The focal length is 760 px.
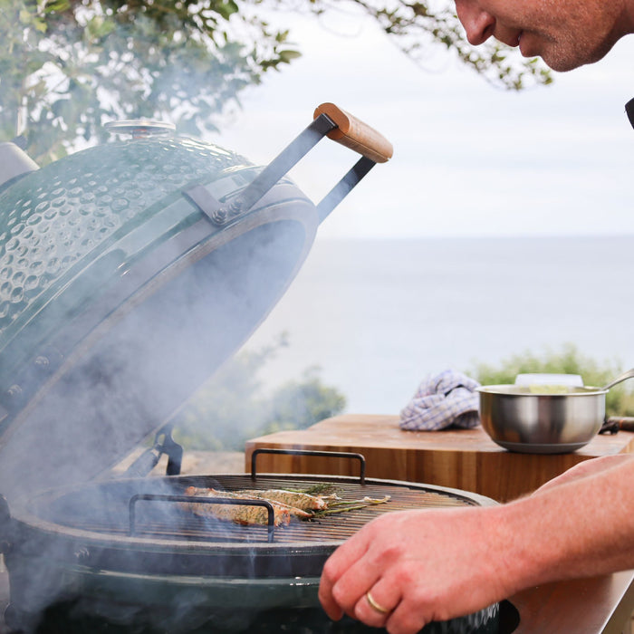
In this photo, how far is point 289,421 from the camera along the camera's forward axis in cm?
1062

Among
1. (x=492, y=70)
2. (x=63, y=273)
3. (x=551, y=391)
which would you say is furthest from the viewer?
(x=492, y=70)

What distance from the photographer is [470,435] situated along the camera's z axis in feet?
10.5

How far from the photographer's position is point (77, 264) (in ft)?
4.29

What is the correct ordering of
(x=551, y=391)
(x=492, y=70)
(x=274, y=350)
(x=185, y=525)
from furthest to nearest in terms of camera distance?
1. (x=274, y=350)
2. (x=492, y=70)
3. (x=551, y=391)
4. (x=185, y=525)

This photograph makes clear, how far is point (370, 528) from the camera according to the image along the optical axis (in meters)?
1.08

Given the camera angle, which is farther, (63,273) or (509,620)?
(509,620)

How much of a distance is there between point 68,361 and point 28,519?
0.42 metres

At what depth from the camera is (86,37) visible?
2695mm

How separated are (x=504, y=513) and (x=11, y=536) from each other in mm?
952

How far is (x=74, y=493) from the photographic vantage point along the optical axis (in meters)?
1.86

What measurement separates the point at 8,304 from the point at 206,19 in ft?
6.99

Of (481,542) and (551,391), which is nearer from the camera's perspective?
(481,542)

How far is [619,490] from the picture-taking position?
104 centimetres

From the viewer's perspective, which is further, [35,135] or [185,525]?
[35,135]

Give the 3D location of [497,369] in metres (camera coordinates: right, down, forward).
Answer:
(2.00, 0.58, 8.38)

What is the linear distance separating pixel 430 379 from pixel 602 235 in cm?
6257

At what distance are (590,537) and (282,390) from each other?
5911 mm

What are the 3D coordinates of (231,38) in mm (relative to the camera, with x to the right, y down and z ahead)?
(-406, -1321, 3592)

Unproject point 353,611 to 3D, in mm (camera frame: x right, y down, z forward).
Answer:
(51, 411, 1056)

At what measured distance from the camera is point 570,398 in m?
2.60

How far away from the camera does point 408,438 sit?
3053 mm

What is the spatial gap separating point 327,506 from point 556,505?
32.5 inches
